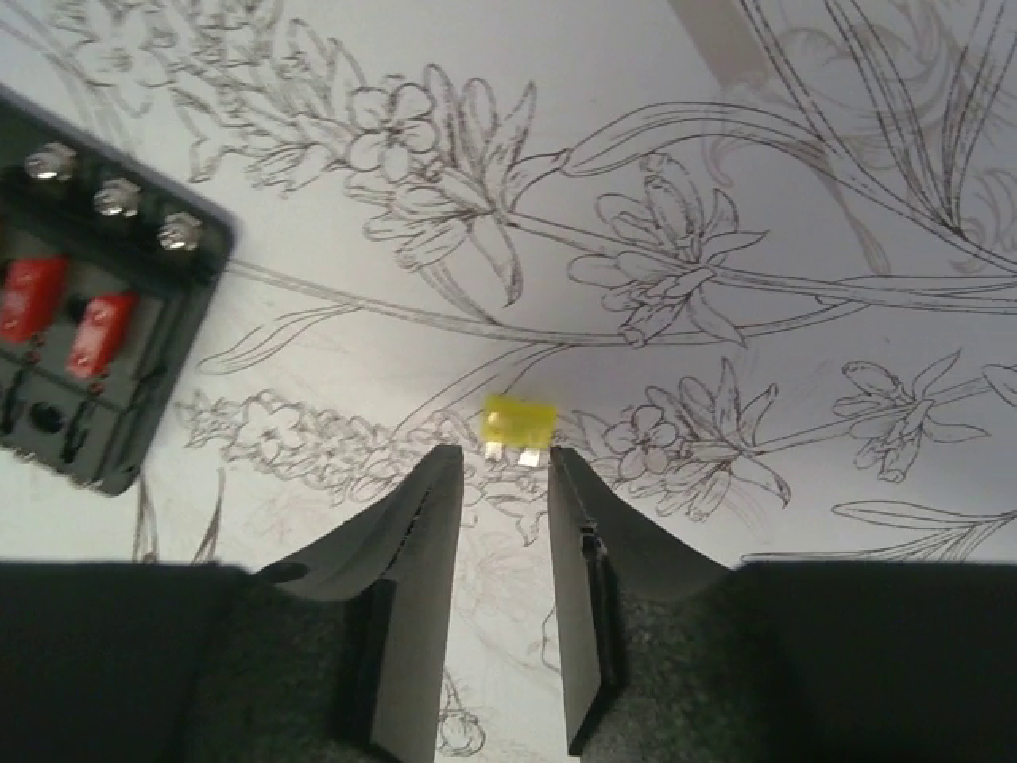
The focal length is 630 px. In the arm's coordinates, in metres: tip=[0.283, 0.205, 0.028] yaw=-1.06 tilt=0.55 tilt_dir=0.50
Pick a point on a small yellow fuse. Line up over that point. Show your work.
Small yellow fuse: pixel (520, 425)
Spot straight below the gripper: (492, 428)
Gap right in the picture ~ 0.007 m
Gap up in the picture ~ 0.001 m
Picture right, in the arm's axes = (cos(yaw), sin(yaw)) = (cos(-1.06), sin(-1.06)) = (0.489, -0.872)
Picture up, in the arm's axes = (-sin(yaw), cos(yaw)) = (0.872, 0.489)
Move = gap right * picture right + gap up * picture up = 0.007 * (0.489, -0.872) + 0.001 * (0.872, 0.489) = (0.004, -0.006) m
Target = tip + move = (0.283, 0.205) + (0.004, -0.006) = (0.287, 0.199) m
Distance to move = sqrt(0.004**2 + (-0.006)**2) = 0.007 m
Lined up already (within 0.02 m)? 0.007 < 0.02, so yes
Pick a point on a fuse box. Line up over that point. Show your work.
Fuse box: pixel (115, 255)
Spot straight below the gripper: (492, 428)
Gap right in the picture ~ -0.082 m
Gap up in the picture ~ 0.048 m
Picture right, in the arm's axes = (cos(yaw), sin(yaw)) = (cos(-1.06), sin(-1.06)) = (0.489, -0.872)
Picture up, in the arm's axes = (-sin(yaw), cos(yaw)) = (0.872, 0.489)
Move = gap right * picture right + gap up * picture up = -0.082 * (0.489, -0.872) + 0.048 * (0.872, 0.489) = (0.002, 0.095) m
Target = tip + move = (0.283, 0.205) + (0.002, 0.095) = (0.285, 0.300) m
Distance to move = sqrt(0.002**2 + 0.095**2) = 0.095 m
Lined up already (within 0.02 m)? 0.095 >= 0.02, so no
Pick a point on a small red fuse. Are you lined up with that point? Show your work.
Small red fuse: pixel (107, 313)
Spot straight below the gripper: (492, 428)
Gap right in the picture ~ -0.079 m
Gap up in the picture ~ 0.037 m
Picture right, in the arm's axes = (cos(yaw), sin(yaw)) = (cos(-1.06), sin(-1.06)) = (0.489, -0.872)
Picture up, in the arm's axes = (-sin(yaw), cos(yaw)) = (0.872, 0.489)
Move = gap right * picture right + gap up * picture up = -0.079 * (0.489, -0.872) + 0.037 * (0.872, 0.489) = (-0.006, 0.087) m
Target = tip + move = (0.283, 0.205) + (-0.006, 0.087) = (0.277, 0.292) m
Distance to move = sqrt((-0.006)**2 + 0.087**2) = 0.087 m
Lined up (within 0.02 m)? 0.087 >= 0.02, so no
